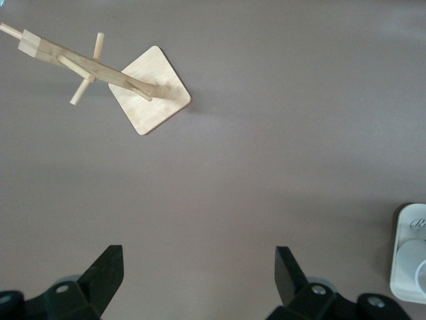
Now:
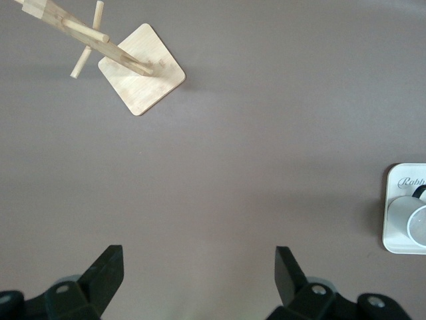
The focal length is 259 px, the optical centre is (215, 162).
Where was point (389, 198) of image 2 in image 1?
[399, 239]
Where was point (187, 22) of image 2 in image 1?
[196, 45]
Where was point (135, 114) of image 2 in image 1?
[140, 133]
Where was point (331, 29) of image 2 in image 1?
[344, 57]
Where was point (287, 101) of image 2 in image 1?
[293, 129]
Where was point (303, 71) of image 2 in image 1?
[312, 99]
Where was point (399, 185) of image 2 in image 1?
[412, 226]
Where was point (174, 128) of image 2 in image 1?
[177, 149]
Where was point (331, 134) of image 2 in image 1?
[338, 166]
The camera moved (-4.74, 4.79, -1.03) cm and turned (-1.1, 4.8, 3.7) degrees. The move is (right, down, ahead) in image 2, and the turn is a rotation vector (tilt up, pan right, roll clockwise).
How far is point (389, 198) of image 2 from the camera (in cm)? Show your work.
Same point in image 1: (399, 239)
Lens distortion: small
With the camera's turn undone = (399, 239) rotated by (1.1, -4.8, -3.7) degrees = (371, 219)
Shift in y = 219 - 198 = 21 px
Pixels from centre = 219 - 162 = 57 px
Depth = (focal length * move down - pixels from centre * move ahead) / shift = (259 * 4.79 - 57 * (-1.03)) / 21 = (1240.61 - (-58.71)) / 21 = 1299.32 / 21 = 61.9 cm
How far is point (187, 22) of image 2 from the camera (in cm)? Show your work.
Same point in image 1: (196, 45)
Lens distortion: small
With the camera's turn undone = (196, 45) rotated by (1.1, -4.8, -3.7) degrees = (166, 40)
Shift in x = 166 - 187 = -21 px
Pixels from centre = 166 - 215 = -49 px
Depth = (focal length * move right - pixels from centre * move ahead) / shift = (259 * (-4.74) - (-49) * (-1.03)) / (-21) = (-1227.66 - 50.47) / (-21) = -1278.13 / (-21) = 60.9 cm
